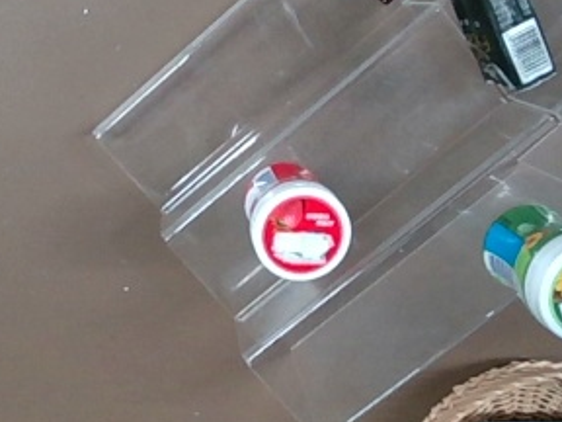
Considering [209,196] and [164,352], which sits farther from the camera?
[164,352]

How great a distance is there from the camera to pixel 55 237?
0.566 metres

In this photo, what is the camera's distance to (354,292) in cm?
54.8

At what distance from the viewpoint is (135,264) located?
579 millimetres

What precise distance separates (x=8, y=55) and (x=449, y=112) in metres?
0.319

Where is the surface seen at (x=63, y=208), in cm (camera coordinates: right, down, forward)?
(-16.1, -0.2, 56.2)

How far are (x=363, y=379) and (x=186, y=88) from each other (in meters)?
0.238

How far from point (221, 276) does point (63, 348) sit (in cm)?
14.1

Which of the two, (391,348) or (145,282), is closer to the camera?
(391,348)

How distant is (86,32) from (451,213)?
284 millimetres

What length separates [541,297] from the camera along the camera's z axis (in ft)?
1.209

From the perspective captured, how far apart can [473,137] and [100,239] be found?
0.285m

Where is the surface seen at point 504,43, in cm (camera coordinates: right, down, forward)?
(12.0, -9.0, 43.2)

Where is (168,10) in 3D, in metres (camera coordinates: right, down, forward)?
(-0.078, -0.139, 0.535)

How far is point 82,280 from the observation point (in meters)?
0.577

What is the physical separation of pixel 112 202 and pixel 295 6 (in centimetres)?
19.2

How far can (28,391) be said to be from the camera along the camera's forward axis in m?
0.595

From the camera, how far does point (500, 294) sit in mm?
528

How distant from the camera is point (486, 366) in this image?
0.637m

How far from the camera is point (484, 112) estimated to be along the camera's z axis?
58.0 cm

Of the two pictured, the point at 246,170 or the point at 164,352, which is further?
the point at 164,352
